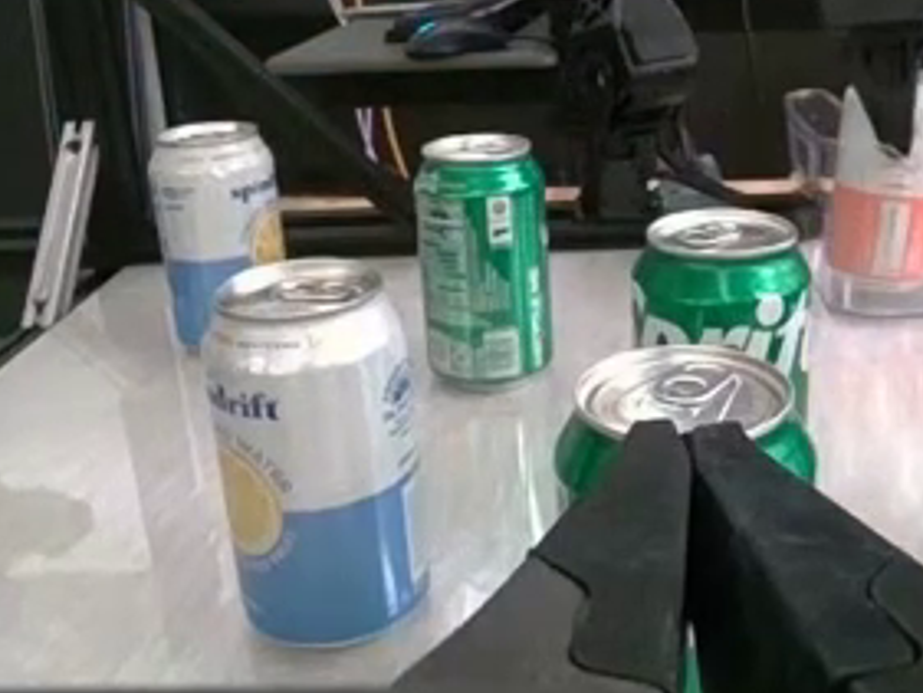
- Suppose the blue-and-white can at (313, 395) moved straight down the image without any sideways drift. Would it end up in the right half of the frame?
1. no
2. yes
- 1. no
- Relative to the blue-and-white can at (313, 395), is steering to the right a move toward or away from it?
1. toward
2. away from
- 2. away from
